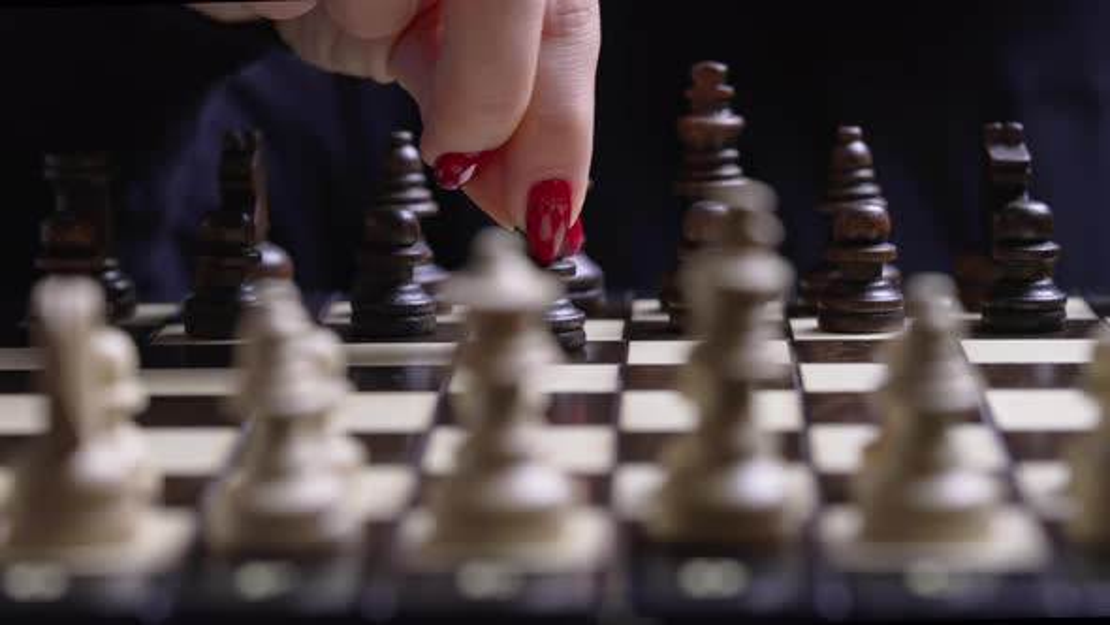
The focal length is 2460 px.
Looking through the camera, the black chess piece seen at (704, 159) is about 0.450 m away.
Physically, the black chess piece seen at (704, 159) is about 0.048 m in length.
